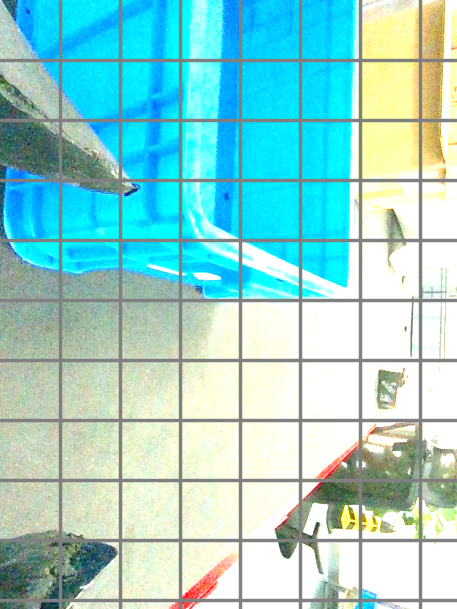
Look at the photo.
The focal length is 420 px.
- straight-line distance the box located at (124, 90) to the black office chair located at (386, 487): 64.0 inches
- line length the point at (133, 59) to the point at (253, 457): 23.5 inches
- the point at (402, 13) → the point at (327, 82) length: 34.3 inches
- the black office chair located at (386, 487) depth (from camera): 59.6 inches
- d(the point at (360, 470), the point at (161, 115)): 64.8 inches
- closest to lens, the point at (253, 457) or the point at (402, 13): the point at (253, 457)
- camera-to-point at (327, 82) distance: 19.9 inches
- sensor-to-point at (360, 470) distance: 62.7 inches
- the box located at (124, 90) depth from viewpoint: 9.3 inches
